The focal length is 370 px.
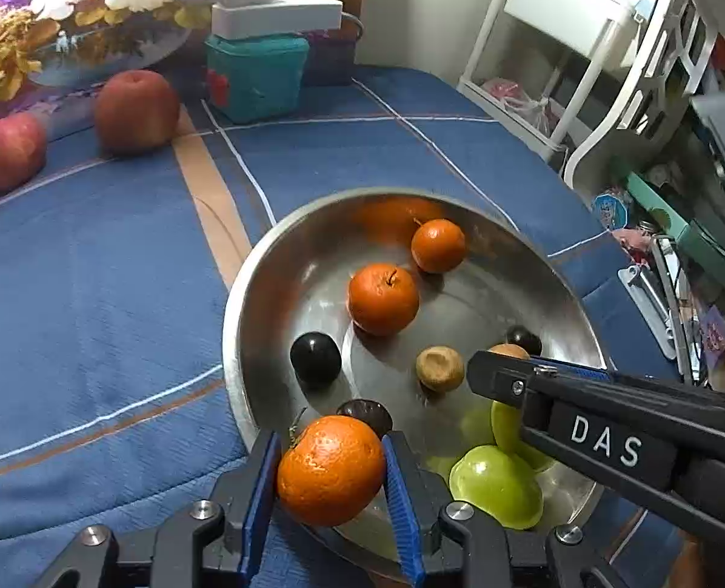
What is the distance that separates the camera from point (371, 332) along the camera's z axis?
7.92 inches

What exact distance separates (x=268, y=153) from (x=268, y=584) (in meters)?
0.30

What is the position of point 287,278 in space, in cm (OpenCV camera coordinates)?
(-4.1, -0.9, 20.3)

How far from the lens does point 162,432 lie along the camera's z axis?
149 mm

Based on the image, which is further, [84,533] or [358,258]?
[358,258]

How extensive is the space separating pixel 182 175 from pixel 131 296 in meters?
0.11

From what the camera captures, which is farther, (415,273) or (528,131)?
(528,131)

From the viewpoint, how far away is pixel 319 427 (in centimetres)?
10.4

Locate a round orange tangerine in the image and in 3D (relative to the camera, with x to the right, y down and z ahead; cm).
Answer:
(330, 470), at (-0.8, 4.7, 9.2)

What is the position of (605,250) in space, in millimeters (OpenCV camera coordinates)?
(281, -59, 363)

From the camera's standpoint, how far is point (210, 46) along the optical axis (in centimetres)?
27.0

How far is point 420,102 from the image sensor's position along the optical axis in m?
0.45

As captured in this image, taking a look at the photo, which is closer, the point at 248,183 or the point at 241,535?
the point at 241,535

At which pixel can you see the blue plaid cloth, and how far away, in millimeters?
(65, 292), 174 millimeters

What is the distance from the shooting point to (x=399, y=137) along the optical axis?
1.187ft

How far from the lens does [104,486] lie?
125mm

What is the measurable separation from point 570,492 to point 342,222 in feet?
0.69

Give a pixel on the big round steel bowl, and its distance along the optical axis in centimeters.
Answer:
(259, 280), 18.2 centimeters

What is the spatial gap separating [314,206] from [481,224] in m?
0.12

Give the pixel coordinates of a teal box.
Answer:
(257, 77)

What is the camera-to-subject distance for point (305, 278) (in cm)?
21.5
